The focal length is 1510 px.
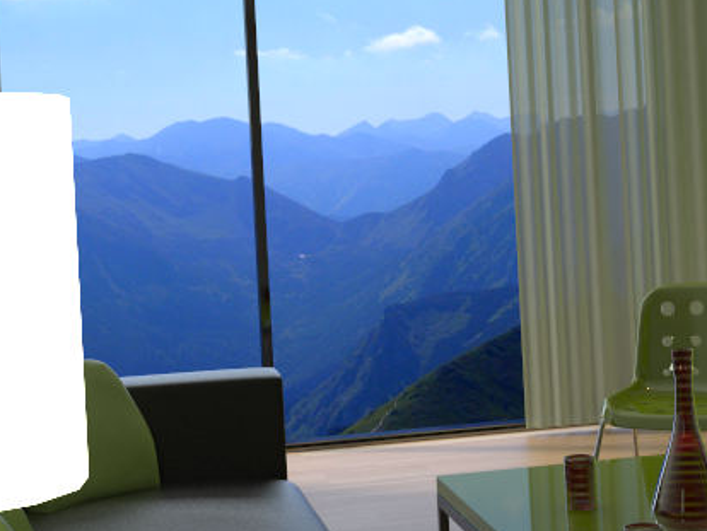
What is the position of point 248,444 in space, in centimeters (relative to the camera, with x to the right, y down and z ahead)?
(-28, 49, 422)

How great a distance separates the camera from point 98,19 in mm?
12414

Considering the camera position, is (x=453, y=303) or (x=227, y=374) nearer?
(x=227, y=374)

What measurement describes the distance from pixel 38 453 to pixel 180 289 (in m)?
11.2

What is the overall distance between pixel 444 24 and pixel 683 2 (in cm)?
612

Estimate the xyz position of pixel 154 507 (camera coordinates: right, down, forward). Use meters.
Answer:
(-0.47, 0.58, 3.72)

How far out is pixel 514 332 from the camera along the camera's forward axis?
501 inches

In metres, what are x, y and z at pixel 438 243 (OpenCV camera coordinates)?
(0.72, -0.19, 12.79)

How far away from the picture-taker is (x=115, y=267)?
493 inches

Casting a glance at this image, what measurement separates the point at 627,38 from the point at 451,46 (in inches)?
242

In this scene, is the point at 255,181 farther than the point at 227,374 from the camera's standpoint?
Yes

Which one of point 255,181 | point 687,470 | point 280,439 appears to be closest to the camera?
point 687,470

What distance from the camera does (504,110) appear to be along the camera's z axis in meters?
12.6

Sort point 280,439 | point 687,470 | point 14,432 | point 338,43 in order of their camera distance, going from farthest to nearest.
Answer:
point 338,43
point 280,439
point 687,470
point 14,432

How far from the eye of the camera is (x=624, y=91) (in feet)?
21.8

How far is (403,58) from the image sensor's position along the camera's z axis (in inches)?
501

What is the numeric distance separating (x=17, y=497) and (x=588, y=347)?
5347 millimetres

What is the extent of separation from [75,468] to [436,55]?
1136 cm

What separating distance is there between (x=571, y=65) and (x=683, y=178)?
2.37 feet

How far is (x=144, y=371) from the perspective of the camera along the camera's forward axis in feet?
41.4

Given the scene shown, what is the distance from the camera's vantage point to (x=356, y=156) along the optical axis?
41.9 ft

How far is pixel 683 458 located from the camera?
3.21 meters

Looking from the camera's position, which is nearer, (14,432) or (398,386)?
(14,432)
